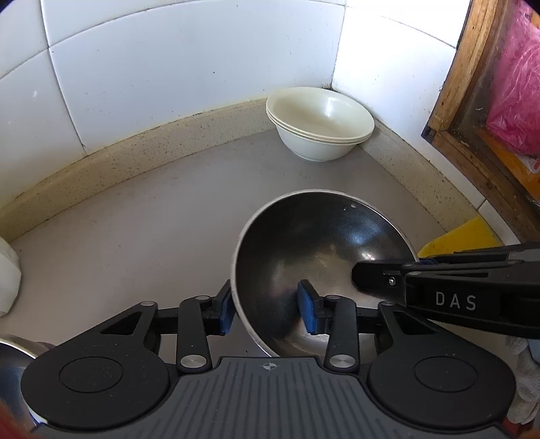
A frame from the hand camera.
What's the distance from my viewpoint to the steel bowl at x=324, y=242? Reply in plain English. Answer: The distance between the lens and the steel bowl at x=324, y=242 is 164mm.
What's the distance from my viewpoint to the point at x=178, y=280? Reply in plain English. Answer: The distance between the lens and the point at x=178, y=280 is 179mm.
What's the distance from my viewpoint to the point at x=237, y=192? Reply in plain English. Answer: The distance between the lens and the point at x=237, y=192 is 234mm.
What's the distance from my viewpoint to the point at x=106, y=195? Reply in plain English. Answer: The distance between the lens and the point at x=106, y=195 is 225mm.
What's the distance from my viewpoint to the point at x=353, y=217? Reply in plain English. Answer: The distance between the lens and the point at x=353, y=217 is 157mm.
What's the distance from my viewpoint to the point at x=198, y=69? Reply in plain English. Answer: The distance between the lens and the point at x=198, y=69 is 206mm.
